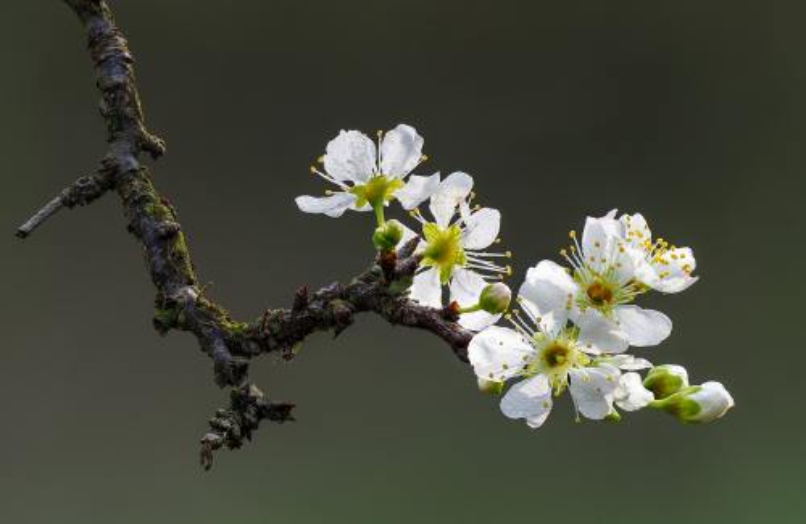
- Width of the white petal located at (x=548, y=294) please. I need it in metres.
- 0.008 meters
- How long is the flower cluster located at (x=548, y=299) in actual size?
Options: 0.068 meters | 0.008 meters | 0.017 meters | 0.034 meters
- 0.068 meters
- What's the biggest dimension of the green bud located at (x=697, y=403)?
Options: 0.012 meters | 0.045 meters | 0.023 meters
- 0.012 meters
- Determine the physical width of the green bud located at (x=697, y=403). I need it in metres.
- 0.005 meters
